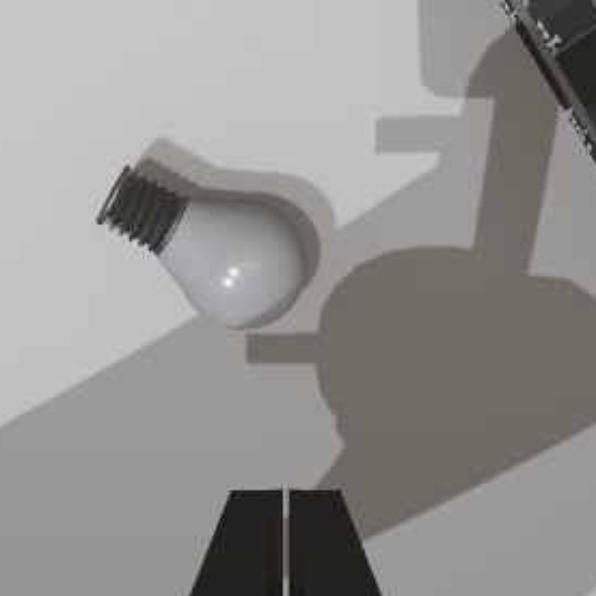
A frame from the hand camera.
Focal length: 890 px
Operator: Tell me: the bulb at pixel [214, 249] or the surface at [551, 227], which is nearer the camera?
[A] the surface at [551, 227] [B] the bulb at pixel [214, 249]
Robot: [B]
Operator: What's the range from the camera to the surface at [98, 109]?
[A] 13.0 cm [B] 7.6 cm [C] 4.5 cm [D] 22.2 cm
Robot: [D]
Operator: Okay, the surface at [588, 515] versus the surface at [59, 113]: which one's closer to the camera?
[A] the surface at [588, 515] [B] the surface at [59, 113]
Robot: [B]
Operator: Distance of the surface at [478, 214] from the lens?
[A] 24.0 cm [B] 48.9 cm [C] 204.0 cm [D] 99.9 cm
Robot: [A]
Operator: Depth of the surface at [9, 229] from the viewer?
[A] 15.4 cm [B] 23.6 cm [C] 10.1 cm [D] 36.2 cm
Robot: [B]
